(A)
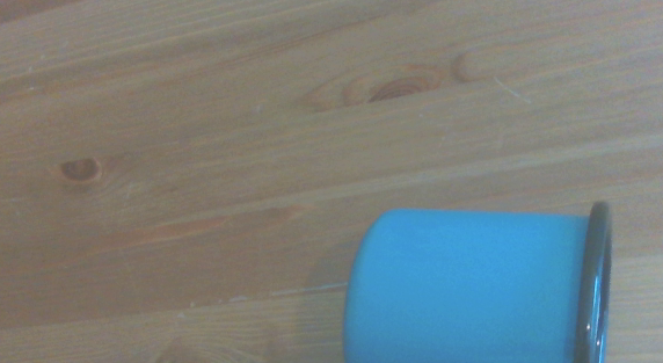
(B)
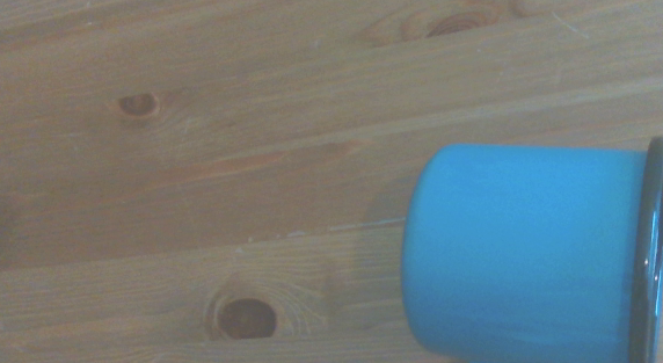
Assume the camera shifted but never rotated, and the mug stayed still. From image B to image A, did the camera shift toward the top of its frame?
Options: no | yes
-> yes
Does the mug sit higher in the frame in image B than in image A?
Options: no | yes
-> yes
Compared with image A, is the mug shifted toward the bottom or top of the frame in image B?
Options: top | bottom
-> top
